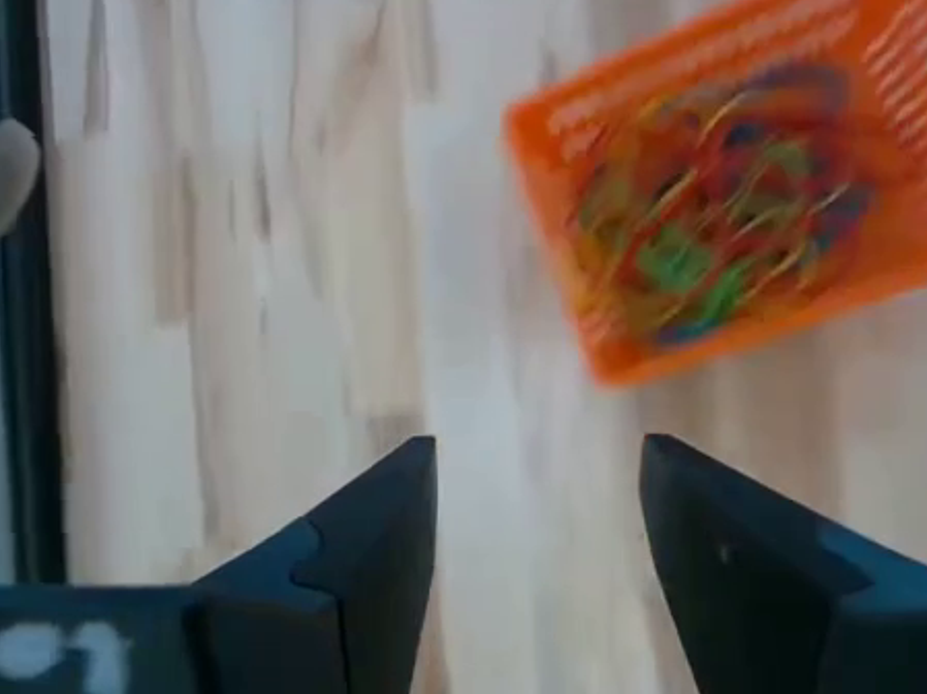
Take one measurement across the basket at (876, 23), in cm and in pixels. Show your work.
Real span: about 11.4 cm
Edges: (723, 9), (833, 316)
Span in the image = sqrt((833 - 723)^2 + (316 - 9)^2) = 326 px
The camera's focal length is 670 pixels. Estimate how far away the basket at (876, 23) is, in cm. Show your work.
Distance = focal length * real span / span in the image = 670 * 11.4 / 326 = 23.4 cm
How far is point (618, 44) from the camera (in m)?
0.30
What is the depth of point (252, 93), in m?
0.35
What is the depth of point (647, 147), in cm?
27.1
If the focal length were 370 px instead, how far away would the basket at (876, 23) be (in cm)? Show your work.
Distance = focal length * real span / span in the image = 370 * 11.4 / 326 = 12.9 cm
